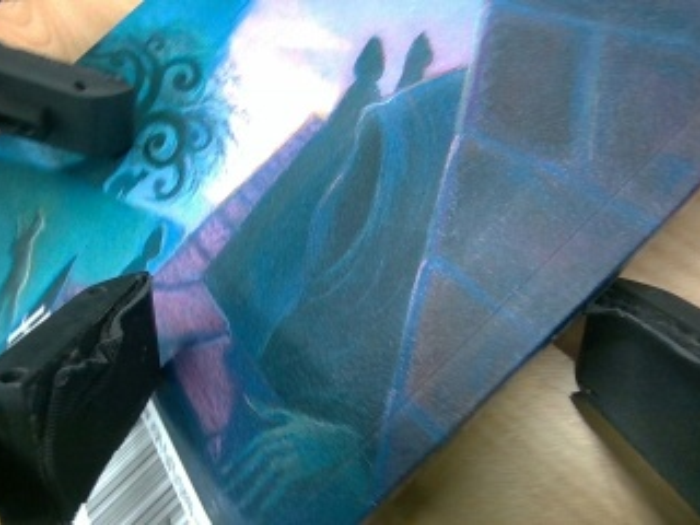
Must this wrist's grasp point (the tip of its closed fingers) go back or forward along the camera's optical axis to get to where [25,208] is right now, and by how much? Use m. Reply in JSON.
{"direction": "forward", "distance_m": 0.020}

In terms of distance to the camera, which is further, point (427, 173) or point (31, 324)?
point (31, 324)

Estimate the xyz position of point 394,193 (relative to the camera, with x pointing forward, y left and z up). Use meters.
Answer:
(0.083, -0.008, 0.012)

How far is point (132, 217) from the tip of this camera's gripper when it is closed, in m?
0.060

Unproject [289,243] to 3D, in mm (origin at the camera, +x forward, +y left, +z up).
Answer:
(86, 11, 3)

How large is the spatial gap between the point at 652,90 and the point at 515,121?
20 mm

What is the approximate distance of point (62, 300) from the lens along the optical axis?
115 mm

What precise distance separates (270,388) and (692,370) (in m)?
0.060

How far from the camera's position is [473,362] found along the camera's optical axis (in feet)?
0.225

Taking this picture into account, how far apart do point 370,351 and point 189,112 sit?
0.279 feet

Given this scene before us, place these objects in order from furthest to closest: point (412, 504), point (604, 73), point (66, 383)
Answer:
point (412, 504) → point (604, 73) → point (66, 383)

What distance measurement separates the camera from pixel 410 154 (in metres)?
0.085

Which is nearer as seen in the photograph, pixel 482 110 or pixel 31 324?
pixel 482 110

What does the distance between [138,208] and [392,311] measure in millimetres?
75

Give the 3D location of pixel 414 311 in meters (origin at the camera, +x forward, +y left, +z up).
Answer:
(0.074, -0.010, -0.008)

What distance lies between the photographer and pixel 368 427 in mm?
70

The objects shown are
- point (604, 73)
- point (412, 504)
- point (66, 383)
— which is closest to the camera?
point (66, 383)

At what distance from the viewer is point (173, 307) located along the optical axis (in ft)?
0.295

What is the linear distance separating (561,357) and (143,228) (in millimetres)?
101

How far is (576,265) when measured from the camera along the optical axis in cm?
6.9

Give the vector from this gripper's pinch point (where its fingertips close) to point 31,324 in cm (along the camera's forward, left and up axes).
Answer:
(0.2, 8.3, -0.9)

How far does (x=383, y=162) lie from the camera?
0.086 metres

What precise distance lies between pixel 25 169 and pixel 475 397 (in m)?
0.145

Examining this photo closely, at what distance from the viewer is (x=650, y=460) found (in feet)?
0.241

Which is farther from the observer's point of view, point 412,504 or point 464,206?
point 412,504

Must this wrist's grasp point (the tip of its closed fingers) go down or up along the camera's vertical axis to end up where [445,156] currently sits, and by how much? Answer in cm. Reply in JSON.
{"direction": "up", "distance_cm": 2.5}

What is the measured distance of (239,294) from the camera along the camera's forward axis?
8.6 centimetres
